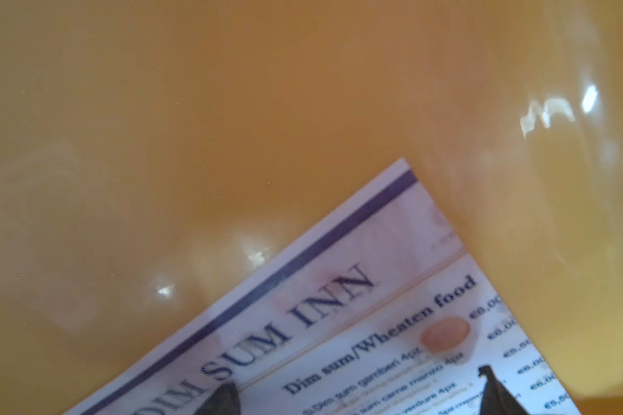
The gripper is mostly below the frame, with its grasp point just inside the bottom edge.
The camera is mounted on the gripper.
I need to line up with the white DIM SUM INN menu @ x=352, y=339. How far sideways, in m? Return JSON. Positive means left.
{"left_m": 0.002}

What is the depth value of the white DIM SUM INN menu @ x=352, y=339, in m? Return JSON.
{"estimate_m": 0.091}

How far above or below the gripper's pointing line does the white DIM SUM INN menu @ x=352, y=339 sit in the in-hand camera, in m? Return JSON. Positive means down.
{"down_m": -0.018}

